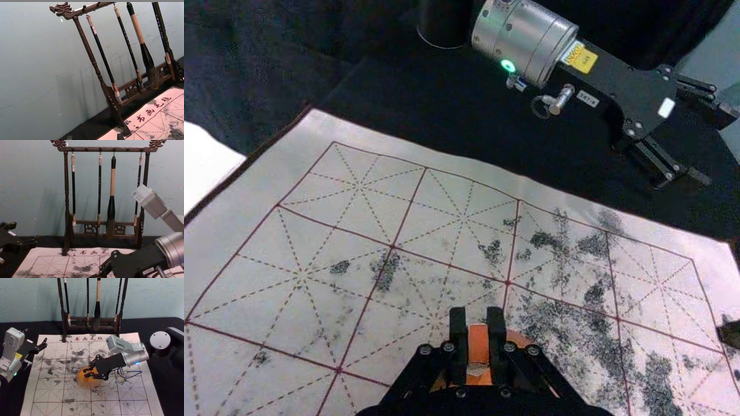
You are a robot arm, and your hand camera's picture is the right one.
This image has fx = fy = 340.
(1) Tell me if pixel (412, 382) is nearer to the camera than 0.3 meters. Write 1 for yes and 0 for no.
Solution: 1
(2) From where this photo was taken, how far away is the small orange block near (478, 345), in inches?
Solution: 6.0 inches
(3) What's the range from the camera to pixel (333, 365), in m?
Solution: 0.212 meters
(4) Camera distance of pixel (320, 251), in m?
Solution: 0.260 meters
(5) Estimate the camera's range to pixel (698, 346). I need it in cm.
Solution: 28.7 centimeters
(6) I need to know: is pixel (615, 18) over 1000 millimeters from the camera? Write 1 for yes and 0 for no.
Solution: 0
